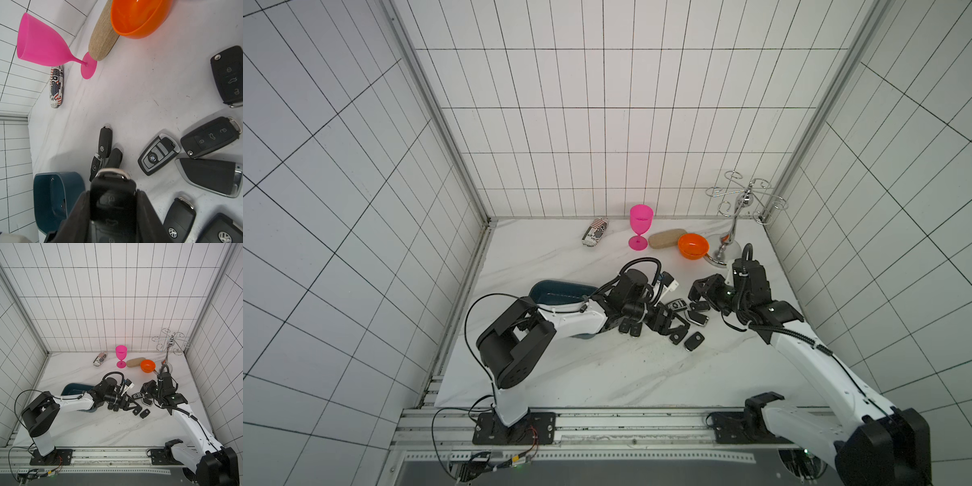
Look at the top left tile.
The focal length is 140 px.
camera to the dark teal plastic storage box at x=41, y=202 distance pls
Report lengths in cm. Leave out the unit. 47.4
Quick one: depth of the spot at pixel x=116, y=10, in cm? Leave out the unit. 25.5
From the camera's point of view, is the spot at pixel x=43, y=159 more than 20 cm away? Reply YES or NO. YES.
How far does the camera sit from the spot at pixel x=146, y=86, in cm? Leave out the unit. 26.9
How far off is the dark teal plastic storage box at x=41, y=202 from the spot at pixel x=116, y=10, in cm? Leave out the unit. 58.6
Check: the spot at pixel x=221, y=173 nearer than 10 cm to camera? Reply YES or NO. NO.
